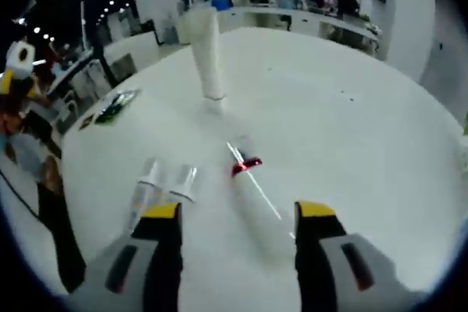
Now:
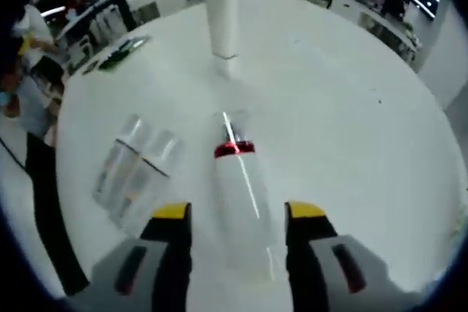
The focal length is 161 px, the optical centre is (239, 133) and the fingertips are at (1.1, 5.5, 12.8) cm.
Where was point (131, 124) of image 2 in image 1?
[148, 166]
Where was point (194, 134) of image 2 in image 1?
[209, 162]
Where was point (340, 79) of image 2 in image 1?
[316, 92]
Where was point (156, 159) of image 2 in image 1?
[182, 189]
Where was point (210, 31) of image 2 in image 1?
[200, 76]
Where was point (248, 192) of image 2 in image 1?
[265, 200]
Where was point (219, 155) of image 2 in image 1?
[234, 175]
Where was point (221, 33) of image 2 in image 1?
[210, 77]
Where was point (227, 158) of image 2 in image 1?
[240, 176]
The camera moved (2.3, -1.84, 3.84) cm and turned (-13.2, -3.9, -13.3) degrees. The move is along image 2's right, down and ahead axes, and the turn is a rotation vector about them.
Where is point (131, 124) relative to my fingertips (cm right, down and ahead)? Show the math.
Match in image 1: (148, 166)
Lens distortion: too large to triangulate
Depth by eye: about 18.7 cm
Right of the camera: about -15.1 cm
Down from the camera: about -1.3 cm
From the fingertips = (right, down, depth) - fingertips = (-15.1, -1.3, 18.7) - (1.1, 5.5, 12.8) = (-16.2, -6.8, 5.9) cm
Between the fingers? no
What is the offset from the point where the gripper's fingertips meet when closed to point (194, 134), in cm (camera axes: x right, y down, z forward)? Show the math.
Match in image 1: (209, 162)
Lens distortion: small
With the camera's turn undone = (209, 162) rotated by (13.2, 3.9, 13.3) degrees = (219, 119)
Shift in x = 219 - 194 = 25 px
Pixels from centre = 219 - 239 = -20 px
Depth = (focal length * move right - pixels from centre * move ahead) / shift = (161 * 2.3 - (-20) * 3.84) / 25 = (370.3 - (-76.8)) / 25 = 447.1 / 25 = 17.9 cm
Right of the camera = (x - centre x) * depth / focal length = (194 - 239) * 17.9 / 161 = -5.0 cm
Down from the camera = (y - centre y) * depth / focal length = (134 - 133) * 17.9 / 161 = 0.1 cm
From the fingertips = (right, down, depth) - fingertips = (-5.0, 0.1, 17.9) - (1.1, 5.5, 12.8) = (-6.1, -5.4, 5.1) cm
Between the fingers? no
